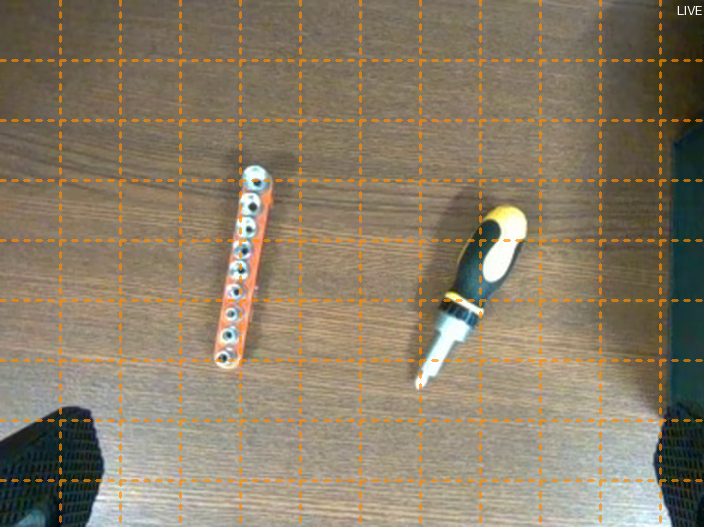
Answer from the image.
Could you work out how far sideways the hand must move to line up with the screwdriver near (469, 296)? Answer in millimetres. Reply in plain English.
Maybe 50 mm to the right.
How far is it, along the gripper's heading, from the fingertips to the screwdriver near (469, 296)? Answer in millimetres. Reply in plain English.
218 mm in the pointing direction.
